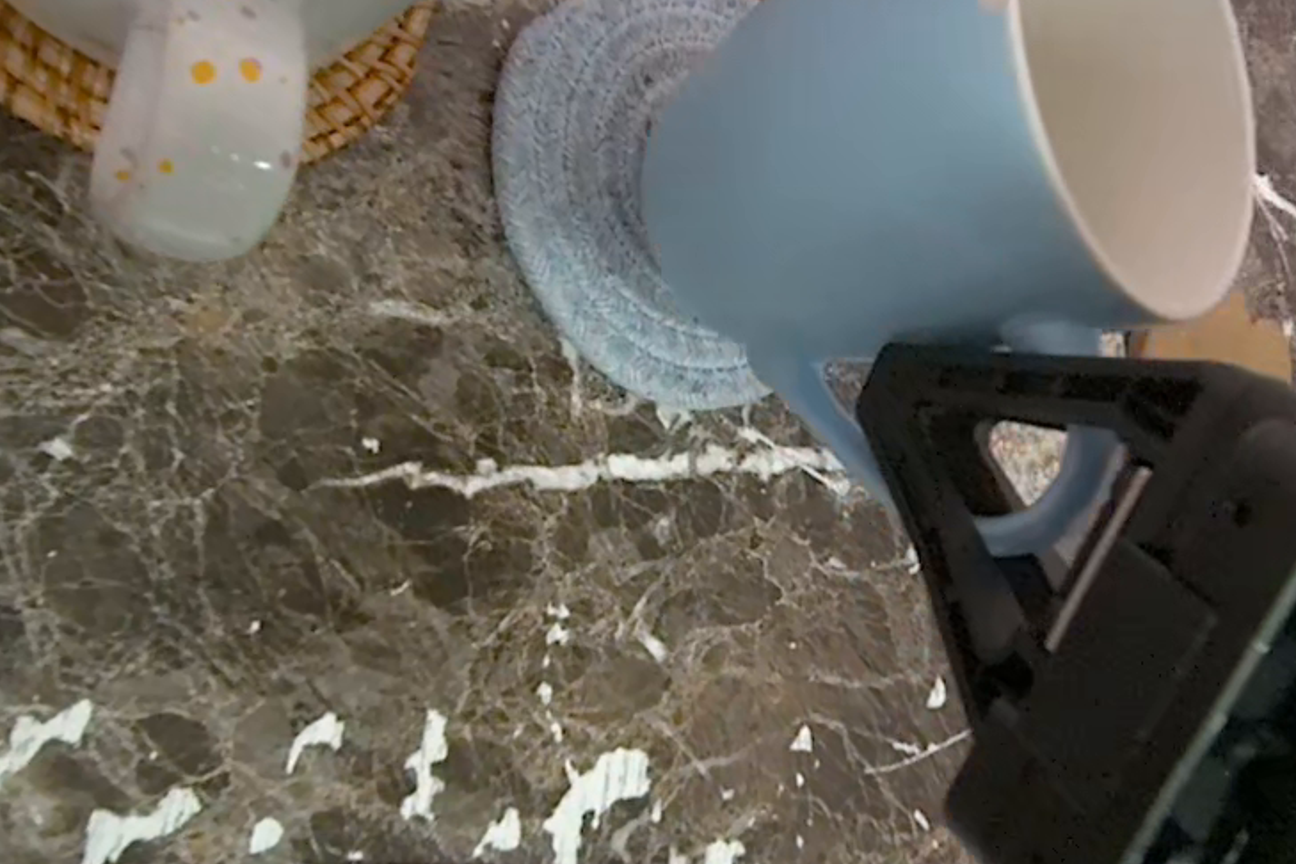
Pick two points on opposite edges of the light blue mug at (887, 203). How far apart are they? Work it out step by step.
Physical size: about 12.0 cm
Opposite edges: (694, 317), (1229, 4)
Size in the image = sqrt((1229 - 694)^2 + (317 - 4)^2) = 620 px
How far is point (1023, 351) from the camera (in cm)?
19.7
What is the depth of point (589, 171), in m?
0.280
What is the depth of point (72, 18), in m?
0.191
